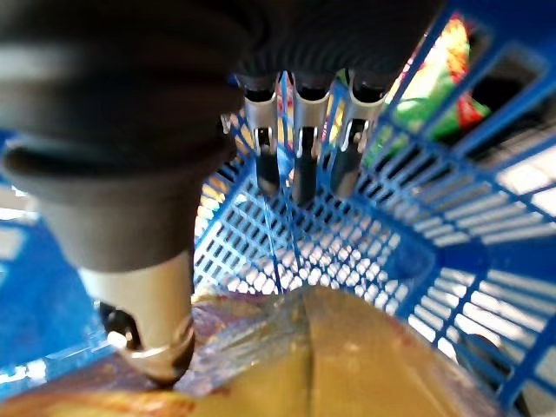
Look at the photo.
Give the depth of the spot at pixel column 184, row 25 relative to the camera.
1.7 in
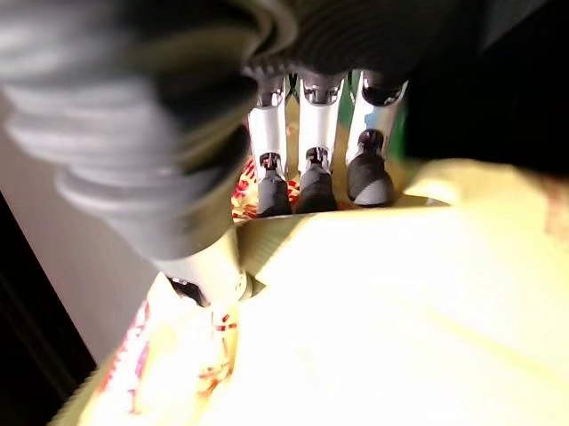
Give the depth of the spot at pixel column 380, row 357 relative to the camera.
3.2 in
